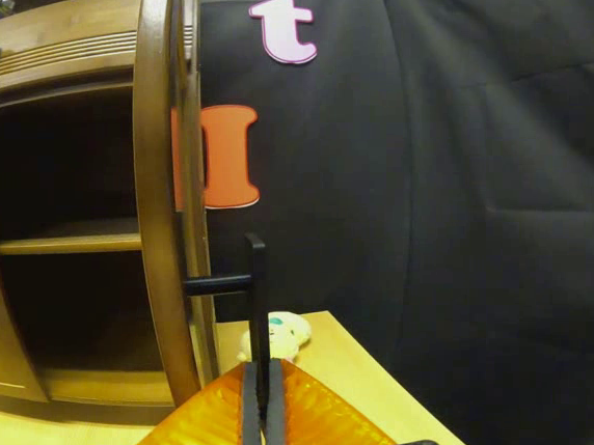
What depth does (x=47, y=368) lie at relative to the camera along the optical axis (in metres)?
0.446

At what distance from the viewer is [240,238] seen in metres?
1.000

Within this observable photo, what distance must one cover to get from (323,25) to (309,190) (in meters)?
0.650

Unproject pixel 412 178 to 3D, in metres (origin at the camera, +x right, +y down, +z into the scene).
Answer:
(0.392, -0.163, 1.059)

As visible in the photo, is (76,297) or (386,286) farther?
(386,286)

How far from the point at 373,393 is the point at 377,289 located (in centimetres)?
53.8

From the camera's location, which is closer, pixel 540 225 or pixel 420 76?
pixel 540 225

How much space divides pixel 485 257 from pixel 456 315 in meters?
0.222

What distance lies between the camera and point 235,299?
3.353ft

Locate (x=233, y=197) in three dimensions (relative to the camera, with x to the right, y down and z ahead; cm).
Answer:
(-18.9, -8.4, 96.8)

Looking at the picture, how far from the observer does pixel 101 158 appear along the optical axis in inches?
26.22

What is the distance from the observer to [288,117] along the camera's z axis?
958 mm

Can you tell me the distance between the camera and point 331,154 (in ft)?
3.285

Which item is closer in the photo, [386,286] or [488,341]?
[488,341]

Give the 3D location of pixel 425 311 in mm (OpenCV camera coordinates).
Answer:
(425, 326, 993)

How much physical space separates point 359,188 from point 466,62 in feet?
1.864

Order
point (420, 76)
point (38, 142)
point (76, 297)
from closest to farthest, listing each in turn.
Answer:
point (38, 142) → point (76, 297) → point (420, 76)

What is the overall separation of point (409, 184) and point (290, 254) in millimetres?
476

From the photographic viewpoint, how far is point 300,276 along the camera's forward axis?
3.454 ft

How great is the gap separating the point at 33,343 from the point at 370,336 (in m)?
1.037

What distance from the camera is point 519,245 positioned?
0.693m

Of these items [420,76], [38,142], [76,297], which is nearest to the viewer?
[38,142]

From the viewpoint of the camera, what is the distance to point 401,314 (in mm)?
1112
